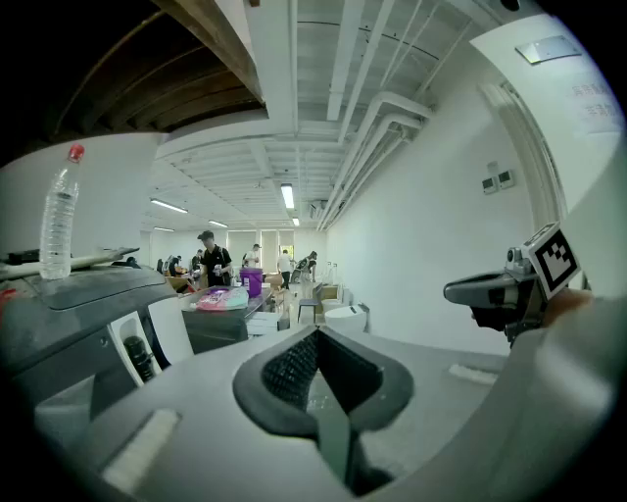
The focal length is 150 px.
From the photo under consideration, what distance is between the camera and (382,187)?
1746 mm

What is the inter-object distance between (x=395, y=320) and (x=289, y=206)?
117.83 inches

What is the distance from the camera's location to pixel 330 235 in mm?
5228

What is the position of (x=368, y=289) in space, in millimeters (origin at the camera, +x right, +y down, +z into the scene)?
(847, 579, 2200)

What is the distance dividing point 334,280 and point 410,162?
3707 mm

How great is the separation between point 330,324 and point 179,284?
1.978m

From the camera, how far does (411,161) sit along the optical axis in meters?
1.124

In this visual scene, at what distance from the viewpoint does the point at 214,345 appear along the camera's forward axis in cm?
52.4

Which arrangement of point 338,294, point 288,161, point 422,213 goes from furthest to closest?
point 338,294, point 288,161, point 422,213

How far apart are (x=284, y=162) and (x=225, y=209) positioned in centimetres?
308.8

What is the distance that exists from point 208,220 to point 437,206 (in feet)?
18.805

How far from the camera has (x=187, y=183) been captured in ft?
7.671

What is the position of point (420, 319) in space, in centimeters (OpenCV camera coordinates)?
(93.1, 58.4, 107.2)

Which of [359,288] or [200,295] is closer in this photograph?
[200,295]

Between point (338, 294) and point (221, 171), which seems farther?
point (338, 294)

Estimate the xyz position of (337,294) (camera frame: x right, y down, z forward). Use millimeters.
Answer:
(510, 937, 3212)

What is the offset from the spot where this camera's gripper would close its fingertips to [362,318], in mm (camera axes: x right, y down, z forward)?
(725, 942, 1971)

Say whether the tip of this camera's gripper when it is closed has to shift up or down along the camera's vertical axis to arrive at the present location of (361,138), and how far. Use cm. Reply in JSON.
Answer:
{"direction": "up", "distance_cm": 112.9}

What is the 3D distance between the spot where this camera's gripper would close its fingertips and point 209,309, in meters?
0.698

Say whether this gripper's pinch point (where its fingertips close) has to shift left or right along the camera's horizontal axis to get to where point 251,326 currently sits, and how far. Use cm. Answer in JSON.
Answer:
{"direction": "left", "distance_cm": 28.8}

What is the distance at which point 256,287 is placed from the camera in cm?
93.8

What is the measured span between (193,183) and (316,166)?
8.301 feet

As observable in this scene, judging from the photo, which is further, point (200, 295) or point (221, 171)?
point (221, 171)

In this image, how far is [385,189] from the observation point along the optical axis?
168.4cm

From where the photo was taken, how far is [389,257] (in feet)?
5.437

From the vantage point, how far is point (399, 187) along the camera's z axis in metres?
1.393

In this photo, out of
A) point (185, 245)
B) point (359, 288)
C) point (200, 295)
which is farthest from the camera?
point (185, 245)
